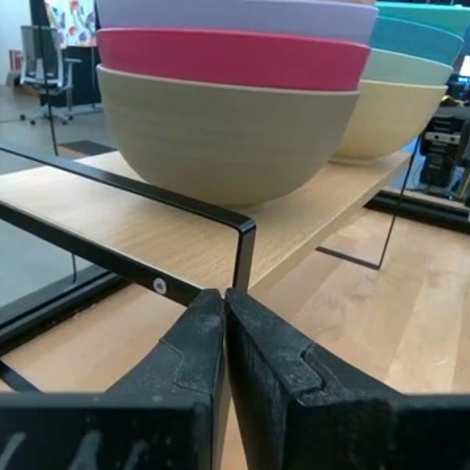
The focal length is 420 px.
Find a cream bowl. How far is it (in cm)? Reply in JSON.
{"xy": [225, 142], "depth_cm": 20.0}
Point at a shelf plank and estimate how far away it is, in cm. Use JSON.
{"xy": [178, 242], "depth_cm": 21.5}
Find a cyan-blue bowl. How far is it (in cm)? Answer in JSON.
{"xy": [401, 37], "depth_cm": 32.6}
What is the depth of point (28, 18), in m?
5.205
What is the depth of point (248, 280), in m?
0.178
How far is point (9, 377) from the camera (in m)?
0.313
